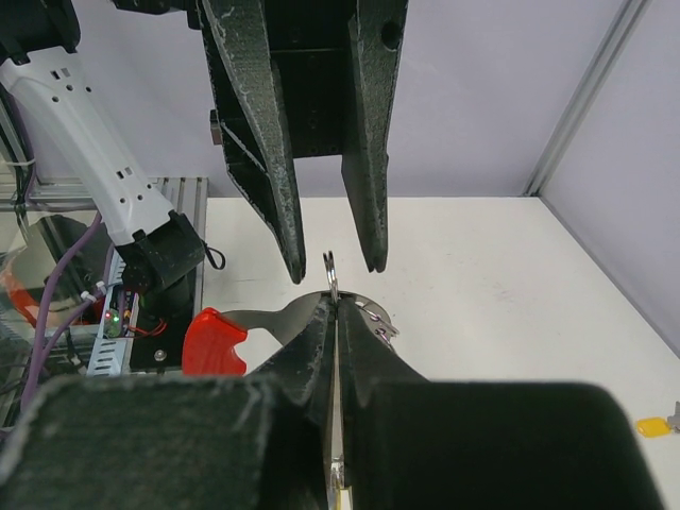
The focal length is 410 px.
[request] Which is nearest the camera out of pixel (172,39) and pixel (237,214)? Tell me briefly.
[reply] It looks like pixel (172,39) is nearer.
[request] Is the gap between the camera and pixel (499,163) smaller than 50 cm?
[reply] No.
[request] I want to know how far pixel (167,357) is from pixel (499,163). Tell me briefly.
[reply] Around 76.0 cm.
